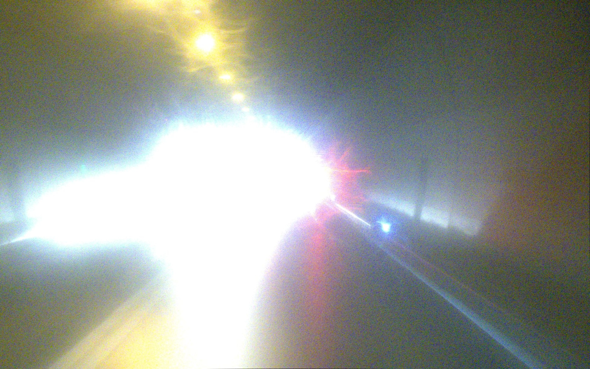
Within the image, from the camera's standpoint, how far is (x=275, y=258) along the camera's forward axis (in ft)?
90.3

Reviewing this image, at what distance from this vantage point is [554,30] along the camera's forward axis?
13.9 meters

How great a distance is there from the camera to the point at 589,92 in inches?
503

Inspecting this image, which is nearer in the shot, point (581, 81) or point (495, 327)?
point (495, 327)

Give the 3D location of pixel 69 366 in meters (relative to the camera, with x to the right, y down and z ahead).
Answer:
(-1.74, 1.43, 8.19)

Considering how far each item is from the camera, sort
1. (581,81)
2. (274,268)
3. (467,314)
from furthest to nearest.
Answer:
(274,268)
(581,81)
(467,314)

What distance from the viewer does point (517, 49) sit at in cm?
1617

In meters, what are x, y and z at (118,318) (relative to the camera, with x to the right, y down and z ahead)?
(-1.75, 1.37, 10.56)

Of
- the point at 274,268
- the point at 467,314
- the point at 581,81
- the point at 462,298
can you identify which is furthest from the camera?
the point at 274,268

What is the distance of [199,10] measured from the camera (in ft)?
74.2

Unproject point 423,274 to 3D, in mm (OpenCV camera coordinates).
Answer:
(1875, 1340, 15096)

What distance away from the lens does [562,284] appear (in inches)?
476

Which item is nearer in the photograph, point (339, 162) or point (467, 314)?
point (467, 314)

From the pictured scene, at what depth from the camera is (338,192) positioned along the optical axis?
2780 centimetres

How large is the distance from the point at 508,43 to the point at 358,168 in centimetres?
1107

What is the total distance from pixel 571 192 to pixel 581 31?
82.6 inches

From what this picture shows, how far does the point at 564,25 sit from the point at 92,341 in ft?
25.4

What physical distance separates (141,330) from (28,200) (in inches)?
731

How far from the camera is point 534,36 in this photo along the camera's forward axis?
49.5 ft

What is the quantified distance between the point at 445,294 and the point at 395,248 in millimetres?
6701

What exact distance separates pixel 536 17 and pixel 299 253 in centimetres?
1386

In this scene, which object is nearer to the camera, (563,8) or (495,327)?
(495,327)

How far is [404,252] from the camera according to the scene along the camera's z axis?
18594 mm
